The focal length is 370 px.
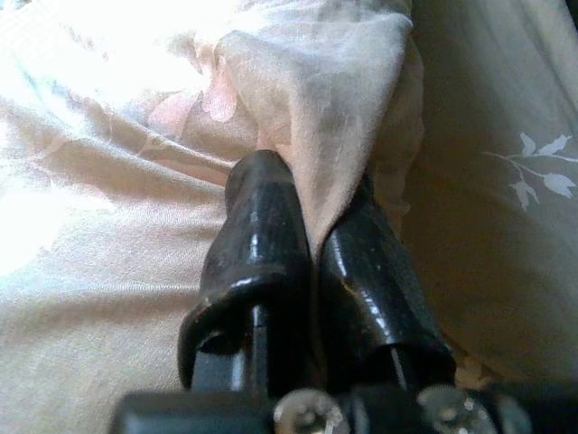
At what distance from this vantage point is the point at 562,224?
0.283 meters

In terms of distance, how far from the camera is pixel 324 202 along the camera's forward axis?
0.197 ft

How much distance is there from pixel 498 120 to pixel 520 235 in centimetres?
11.1

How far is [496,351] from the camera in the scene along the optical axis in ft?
0.843

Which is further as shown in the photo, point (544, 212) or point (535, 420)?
point (544, 212)

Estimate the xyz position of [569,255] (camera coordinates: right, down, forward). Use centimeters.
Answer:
(21.4, 3.2, 27.4)

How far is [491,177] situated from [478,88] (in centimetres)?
9.7

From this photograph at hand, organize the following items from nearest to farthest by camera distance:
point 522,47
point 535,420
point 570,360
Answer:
point 535,420
point 570,360
point 522,47

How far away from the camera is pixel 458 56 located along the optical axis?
362 mm

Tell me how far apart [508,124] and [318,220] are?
0.338m

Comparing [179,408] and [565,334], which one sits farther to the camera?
[565,334]

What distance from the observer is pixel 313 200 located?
0.200 feet

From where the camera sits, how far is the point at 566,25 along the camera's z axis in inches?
13.56

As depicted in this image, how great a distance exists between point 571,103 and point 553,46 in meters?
0.066

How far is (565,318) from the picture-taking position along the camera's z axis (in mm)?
260

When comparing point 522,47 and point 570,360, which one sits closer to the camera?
point 570,360

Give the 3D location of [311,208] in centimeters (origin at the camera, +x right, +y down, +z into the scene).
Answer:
(0.3, -0.1, 6.0)

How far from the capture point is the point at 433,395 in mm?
57

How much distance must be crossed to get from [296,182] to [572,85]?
1.246 feet

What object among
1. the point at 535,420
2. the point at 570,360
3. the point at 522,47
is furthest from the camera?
the point at 522,47

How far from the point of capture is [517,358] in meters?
0.254

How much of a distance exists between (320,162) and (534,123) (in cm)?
34.0

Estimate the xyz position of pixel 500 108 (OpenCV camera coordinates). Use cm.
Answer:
(19.5, -9.7, 33.2)
